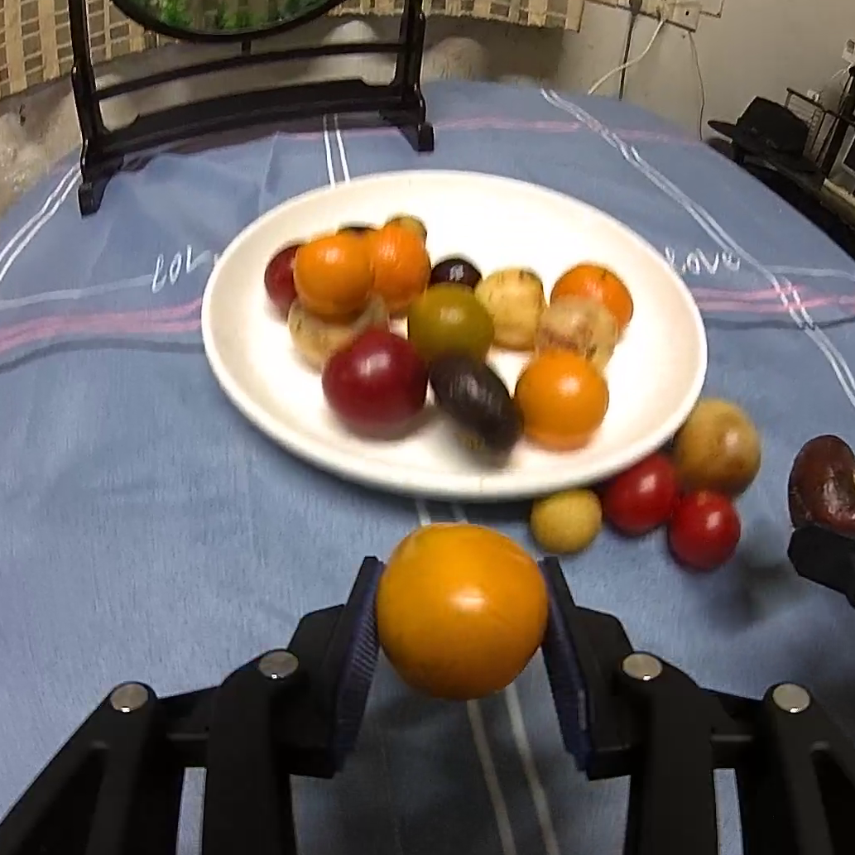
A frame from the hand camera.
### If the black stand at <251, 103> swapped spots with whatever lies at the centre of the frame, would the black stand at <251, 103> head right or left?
right

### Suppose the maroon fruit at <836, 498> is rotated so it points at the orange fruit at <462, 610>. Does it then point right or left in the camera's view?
left

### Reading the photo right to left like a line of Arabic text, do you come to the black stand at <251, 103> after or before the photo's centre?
after

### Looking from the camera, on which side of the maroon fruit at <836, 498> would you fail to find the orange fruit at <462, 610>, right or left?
right

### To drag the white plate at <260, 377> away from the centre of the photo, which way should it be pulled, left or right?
left

